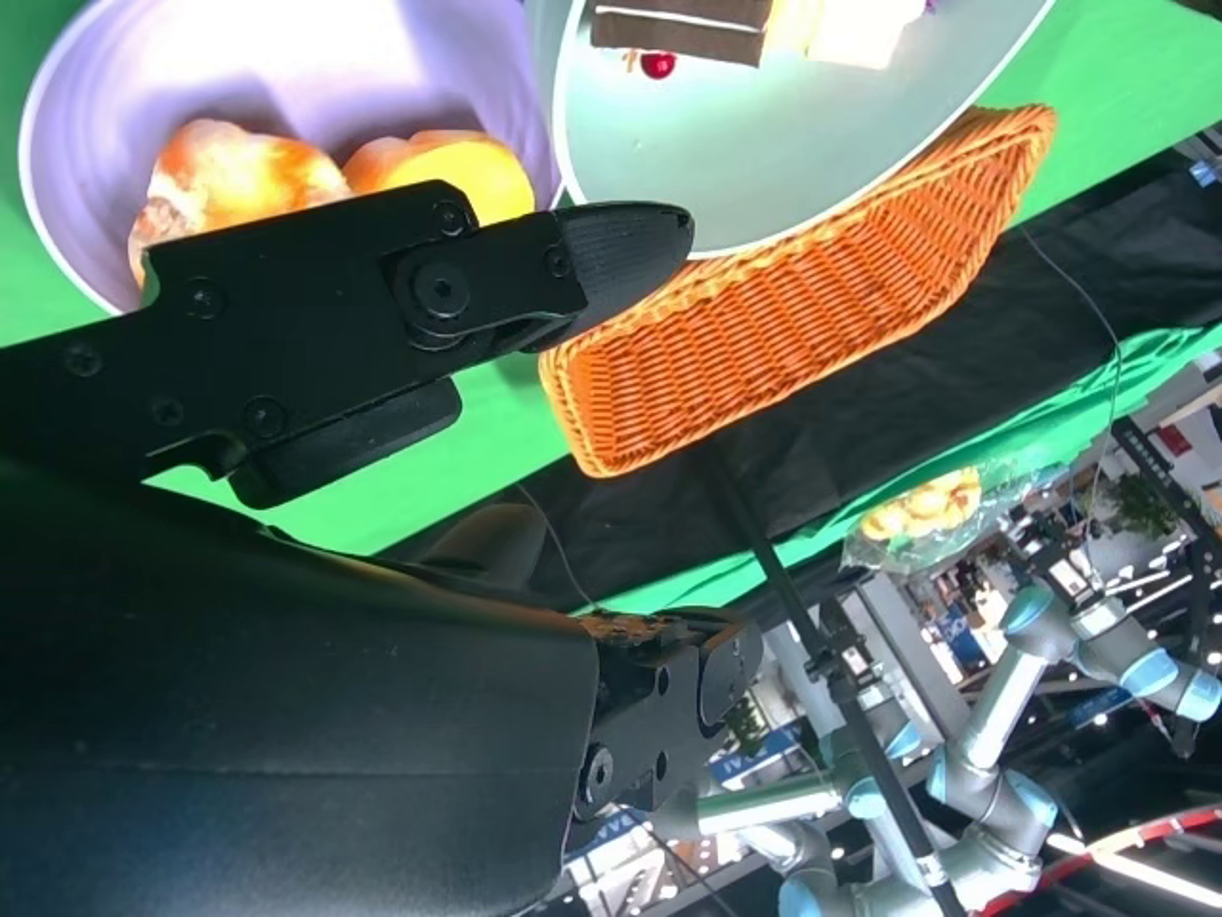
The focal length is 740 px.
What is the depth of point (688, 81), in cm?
31.9
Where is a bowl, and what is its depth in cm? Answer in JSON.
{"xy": [333, 75], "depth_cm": 26.6}
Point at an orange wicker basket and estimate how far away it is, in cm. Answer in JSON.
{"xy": [745, 329], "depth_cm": 50.5}
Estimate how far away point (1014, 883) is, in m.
1.473
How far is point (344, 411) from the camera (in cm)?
7.7
